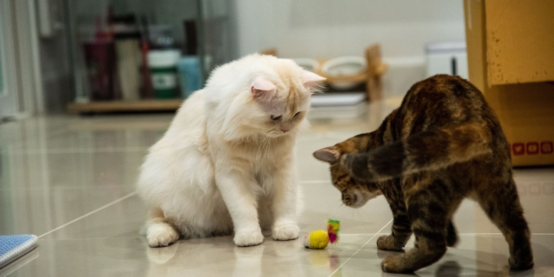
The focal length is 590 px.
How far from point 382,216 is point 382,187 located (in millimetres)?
512

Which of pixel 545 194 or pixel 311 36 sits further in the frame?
pixel 311 36

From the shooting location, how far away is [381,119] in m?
4.13

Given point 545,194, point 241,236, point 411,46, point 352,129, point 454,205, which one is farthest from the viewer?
point 411,46

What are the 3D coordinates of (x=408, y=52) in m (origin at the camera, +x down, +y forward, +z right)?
(-0.78, 5.34, 1.19)

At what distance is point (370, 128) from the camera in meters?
3.80

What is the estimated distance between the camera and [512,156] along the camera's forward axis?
2734mm

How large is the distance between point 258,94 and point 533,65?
1.26 m

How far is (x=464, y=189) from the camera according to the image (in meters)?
1.38

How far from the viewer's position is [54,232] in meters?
2.17

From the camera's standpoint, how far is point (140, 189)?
204 centimetres

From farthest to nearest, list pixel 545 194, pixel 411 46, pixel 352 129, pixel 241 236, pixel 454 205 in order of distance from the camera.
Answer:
pixel 411 46, pixel 352 129, pixel 545 194, pixel 241 236, pixel 454 205

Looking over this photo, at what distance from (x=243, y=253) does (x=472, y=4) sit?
160cm

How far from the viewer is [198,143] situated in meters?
1.89

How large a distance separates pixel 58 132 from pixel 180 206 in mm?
3082

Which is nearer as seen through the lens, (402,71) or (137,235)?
(137,235)

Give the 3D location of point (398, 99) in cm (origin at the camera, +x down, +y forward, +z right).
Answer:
(-33, 502, 103)

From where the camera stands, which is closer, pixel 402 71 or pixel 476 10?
pixel 476 10

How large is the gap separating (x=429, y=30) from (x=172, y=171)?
3.86 metres

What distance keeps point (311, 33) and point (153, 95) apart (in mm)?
1597

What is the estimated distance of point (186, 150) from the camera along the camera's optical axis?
1941mm

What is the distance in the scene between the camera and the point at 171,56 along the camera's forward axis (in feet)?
18.0

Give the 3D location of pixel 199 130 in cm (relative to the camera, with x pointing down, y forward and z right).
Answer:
(-3, 192, -25)
